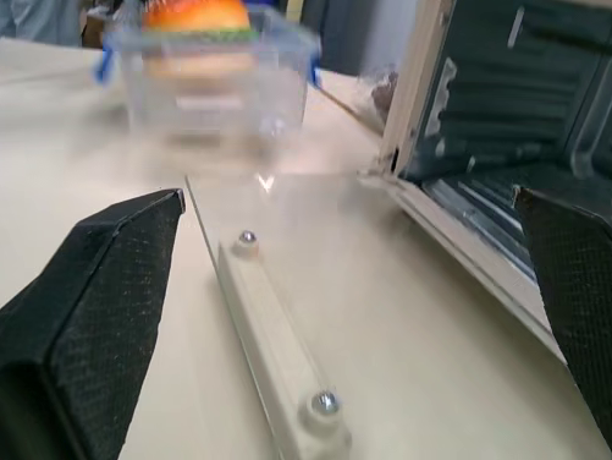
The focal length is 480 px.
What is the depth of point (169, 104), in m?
0.362
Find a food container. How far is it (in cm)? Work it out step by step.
Location: (192, 82)
Opposite edges: (119, 68), (312, 72)
Span in pixels = sqrt((312 - 119)^2 + (72 - 68)^2) = 193 px
Physical span ≈ 13.9 cm
Distance = focal length * physical span / span in pixels = 480 * 13.9 / 193 = 34.6 cm
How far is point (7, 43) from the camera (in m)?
0.584
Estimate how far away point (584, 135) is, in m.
0.428
